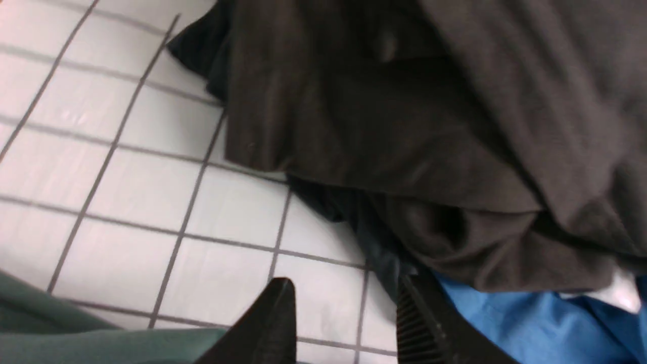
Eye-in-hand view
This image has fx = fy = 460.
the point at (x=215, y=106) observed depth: 27 cm
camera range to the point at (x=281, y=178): 25 cm
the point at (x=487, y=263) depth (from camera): 20 cm
